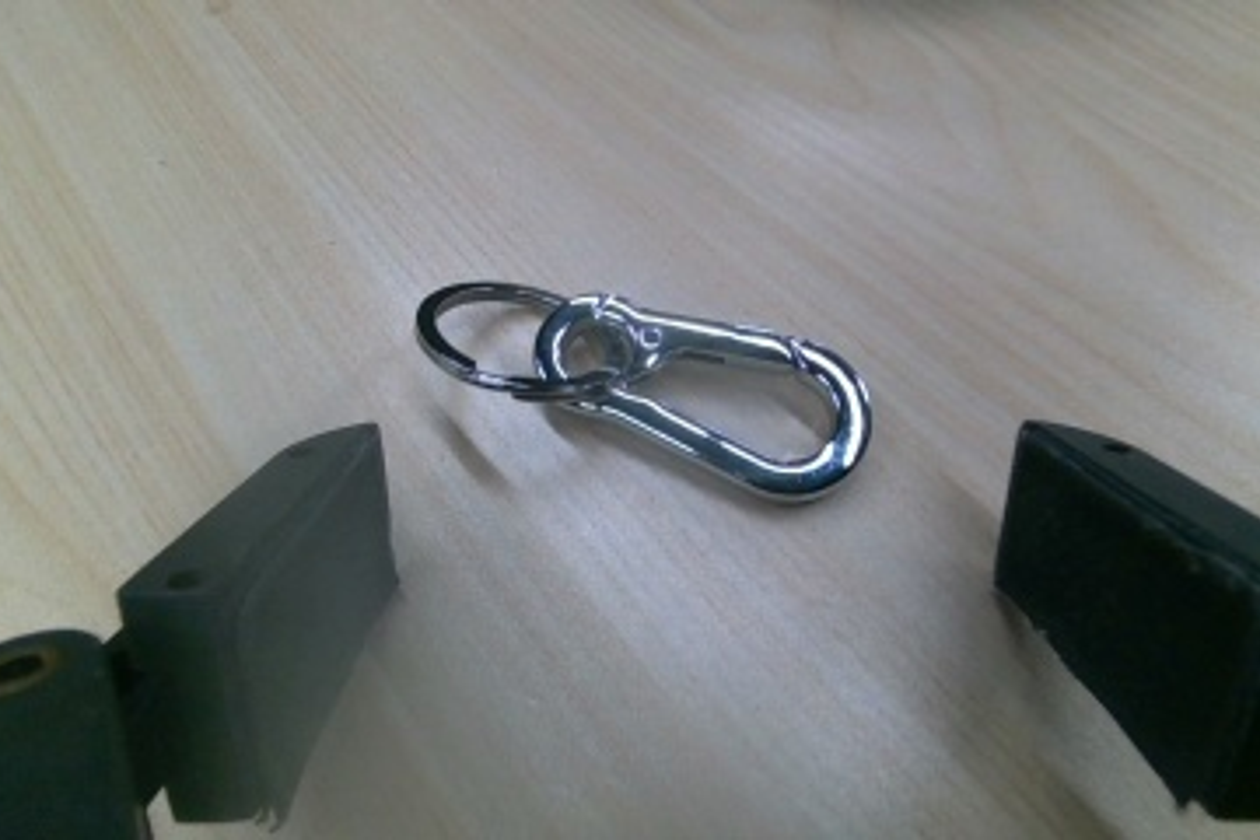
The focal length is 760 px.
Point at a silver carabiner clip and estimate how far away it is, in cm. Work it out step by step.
Position in the image: (649, 337)
Edges: (550, 314), (864, 452)
Apparent size = sqrt((864 - 550)^2 + (452 - 314)^2) = 343 px
True size ≈ 5.1 cm
Distance = focal length * true size / apparent size = 760 * 5.1 / 343 = 11.3 cm
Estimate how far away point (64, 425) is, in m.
0.113
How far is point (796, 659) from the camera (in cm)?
9.7
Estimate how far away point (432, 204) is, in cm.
13.4
